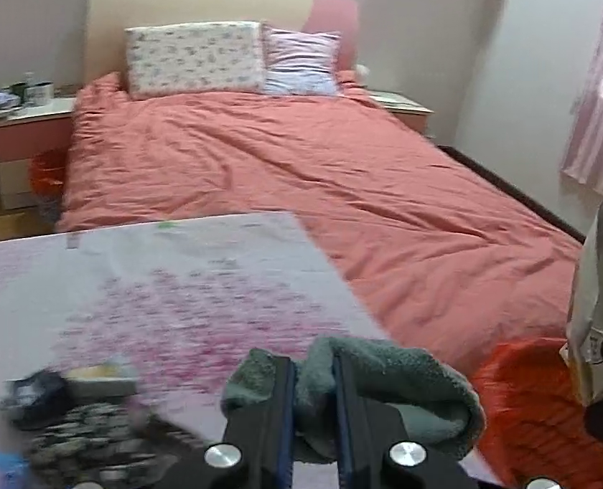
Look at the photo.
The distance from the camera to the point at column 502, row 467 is 0.28m.
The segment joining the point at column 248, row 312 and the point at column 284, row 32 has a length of 2.09m.
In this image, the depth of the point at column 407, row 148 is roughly 1.71m.
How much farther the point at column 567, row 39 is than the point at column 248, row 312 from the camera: 1.79m.
